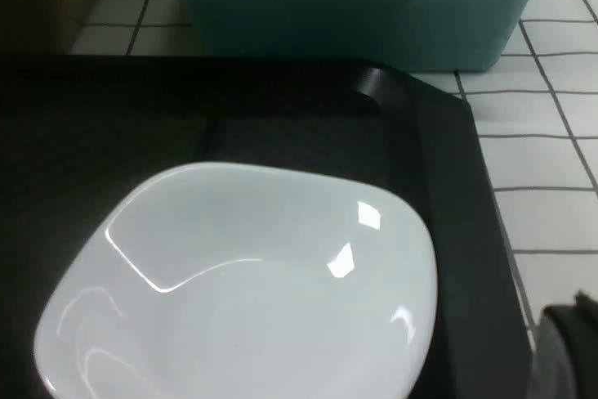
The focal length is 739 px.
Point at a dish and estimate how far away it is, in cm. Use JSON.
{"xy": [240, 300], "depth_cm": 29.0}
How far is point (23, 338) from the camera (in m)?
0.282
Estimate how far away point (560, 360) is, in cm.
9.5
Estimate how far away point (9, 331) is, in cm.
28.5
